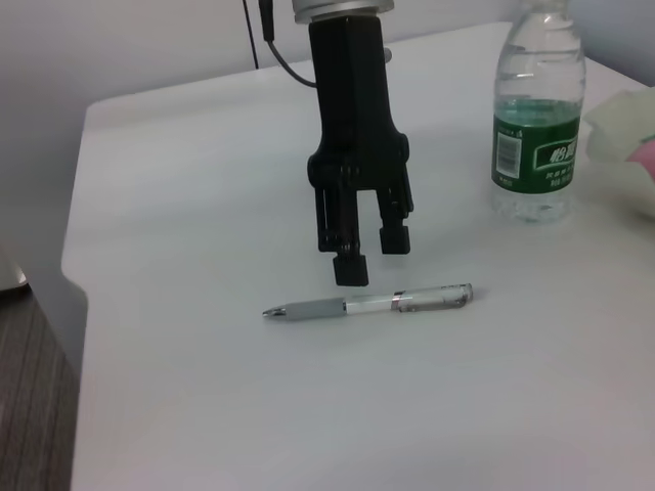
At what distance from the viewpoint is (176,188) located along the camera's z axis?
1.897 ft

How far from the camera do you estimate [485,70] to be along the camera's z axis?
744 mm

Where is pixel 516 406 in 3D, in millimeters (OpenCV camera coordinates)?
(97, 85, 332)

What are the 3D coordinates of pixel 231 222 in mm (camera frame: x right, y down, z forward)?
(-86, -21, 519)

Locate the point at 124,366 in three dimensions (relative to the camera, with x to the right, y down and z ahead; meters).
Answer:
(-0.131, 0.074, 0.389)

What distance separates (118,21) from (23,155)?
0.212 meters

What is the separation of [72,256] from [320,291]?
0.214 meters

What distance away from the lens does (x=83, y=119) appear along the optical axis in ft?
2.618

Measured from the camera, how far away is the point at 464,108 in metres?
0.660

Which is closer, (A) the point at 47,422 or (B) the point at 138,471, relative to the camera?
(B) the point at 138,471

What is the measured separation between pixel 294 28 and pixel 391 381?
1.966 feet

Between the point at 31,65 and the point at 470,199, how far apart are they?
21.96 inches

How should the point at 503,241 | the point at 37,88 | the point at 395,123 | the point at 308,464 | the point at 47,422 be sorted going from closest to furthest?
the point at 308,464 < the point at 503,241 < the point at 395,123 < the point at 37,88 < the point at 47,422

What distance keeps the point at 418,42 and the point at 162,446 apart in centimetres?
68.2

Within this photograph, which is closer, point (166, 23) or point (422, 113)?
point (422, 113)

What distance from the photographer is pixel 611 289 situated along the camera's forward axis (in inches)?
15.74

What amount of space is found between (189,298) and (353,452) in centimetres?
17.9

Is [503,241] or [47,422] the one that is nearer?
[503,241]

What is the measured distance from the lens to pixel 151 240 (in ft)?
1.665

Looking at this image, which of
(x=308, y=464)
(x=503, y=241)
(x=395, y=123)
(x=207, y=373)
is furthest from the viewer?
(x=395, y=123)

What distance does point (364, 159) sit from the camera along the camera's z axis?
1.212 ft

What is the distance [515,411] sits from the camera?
32.9 cm

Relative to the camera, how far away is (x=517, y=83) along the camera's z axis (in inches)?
16.35
